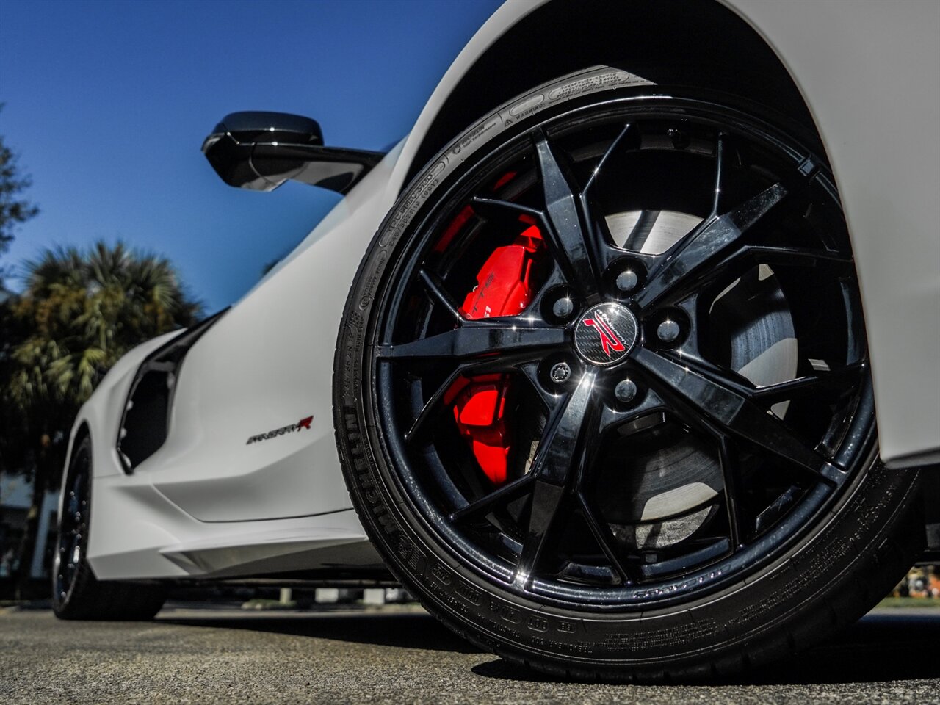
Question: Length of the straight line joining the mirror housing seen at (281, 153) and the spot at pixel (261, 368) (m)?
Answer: ~0.32 m

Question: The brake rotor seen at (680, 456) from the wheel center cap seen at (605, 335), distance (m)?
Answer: Roughly 0.17 m in a straight line.

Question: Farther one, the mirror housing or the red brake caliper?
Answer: Probably the mirror housing.

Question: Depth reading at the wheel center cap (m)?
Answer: Roughly 1.35 m.

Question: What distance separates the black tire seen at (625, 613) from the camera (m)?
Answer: 1.26 m or so.

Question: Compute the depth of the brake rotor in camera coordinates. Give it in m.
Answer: Around 1.42 m.

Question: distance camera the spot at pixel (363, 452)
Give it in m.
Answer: Somewhere near 1.48 m.

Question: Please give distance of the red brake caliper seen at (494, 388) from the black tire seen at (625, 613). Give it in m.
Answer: I get 0.33 m.

